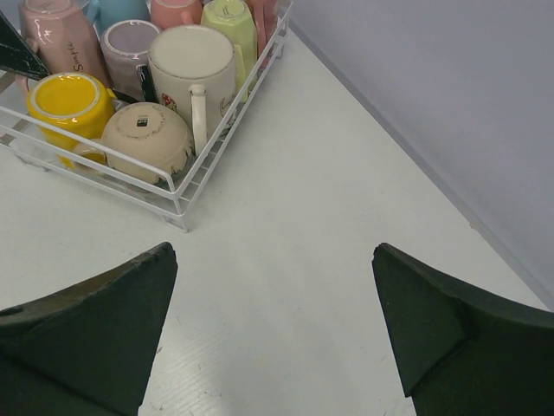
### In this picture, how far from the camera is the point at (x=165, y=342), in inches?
15.2 inches.

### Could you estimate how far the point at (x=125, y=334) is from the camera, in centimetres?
Its depth is about 9.9 centimetres.

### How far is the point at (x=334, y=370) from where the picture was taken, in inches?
It's 15.5 inches away.

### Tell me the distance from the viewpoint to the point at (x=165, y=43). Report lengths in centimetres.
It's roughly 39.5 centimetres from the lens.

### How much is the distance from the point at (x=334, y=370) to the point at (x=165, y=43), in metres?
Just about 0.433 metres.

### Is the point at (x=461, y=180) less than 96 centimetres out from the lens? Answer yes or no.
Yes.

